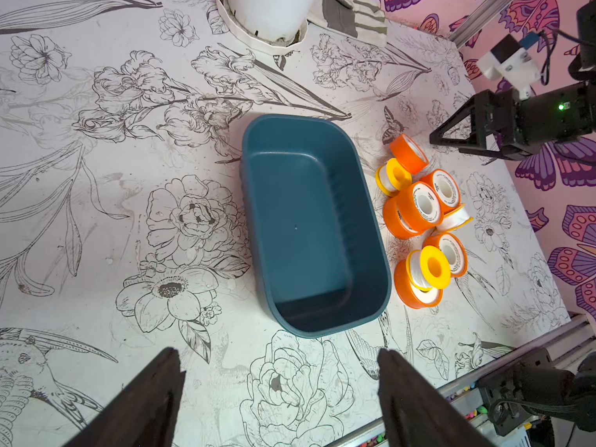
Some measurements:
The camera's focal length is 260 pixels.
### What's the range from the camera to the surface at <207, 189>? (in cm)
Approximately 32.6 cm.

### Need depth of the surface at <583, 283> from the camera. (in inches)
Approximately 24.4 in.

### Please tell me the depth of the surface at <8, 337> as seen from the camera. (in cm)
Approximately 21.5 cm.

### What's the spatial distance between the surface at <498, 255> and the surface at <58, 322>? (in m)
Approximately 0.690 m.

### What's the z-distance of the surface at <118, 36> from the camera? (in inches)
Approximately 13.0 in.

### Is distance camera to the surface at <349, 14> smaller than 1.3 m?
Yes.

